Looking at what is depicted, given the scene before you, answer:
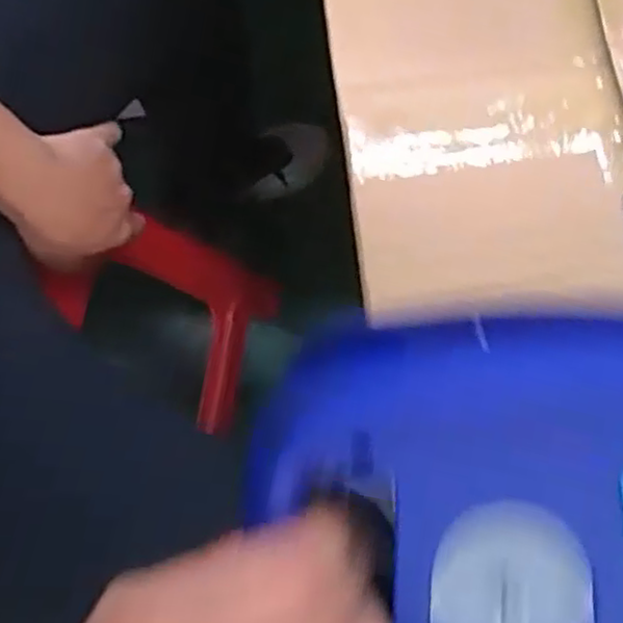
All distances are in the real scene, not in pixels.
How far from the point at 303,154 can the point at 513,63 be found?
24.62 inches

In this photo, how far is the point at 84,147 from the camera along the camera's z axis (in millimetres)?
576

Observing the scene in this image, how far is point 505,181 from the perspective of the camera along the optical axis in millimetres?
429

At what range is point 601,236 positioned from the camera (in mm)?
411

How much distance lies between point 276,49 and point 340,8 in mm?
367

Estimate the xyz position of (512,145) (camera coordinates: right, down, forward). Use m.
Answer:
(0.130, -0.108, 0.429)

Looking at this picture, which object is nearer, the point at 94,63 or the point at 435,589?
the point at 435,589

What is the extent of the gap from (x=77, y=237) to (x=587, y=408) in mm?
437

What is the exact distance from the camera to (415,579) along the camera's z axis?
234 millimetres

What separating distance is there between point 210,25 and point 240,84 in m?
0.076

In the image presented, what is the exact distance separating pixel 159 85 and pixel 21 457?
49.5cm

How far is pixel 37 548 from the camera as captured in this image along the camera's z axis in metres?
0.437

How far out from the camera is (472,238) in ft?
1.409

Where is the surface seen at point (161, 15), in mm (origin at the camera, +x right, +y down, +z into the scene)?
(-150, -317, 768)

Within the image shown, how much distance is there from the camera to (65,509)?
1.481ft

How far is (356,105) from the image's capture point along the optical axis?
444mm

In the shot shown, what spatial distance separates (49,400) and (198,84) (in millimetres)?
470

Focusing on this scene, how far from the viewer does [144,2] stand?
0.754m

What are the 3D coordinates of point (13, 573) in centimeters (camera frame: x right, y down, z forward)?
(-15.2, 13.7, 42.8)
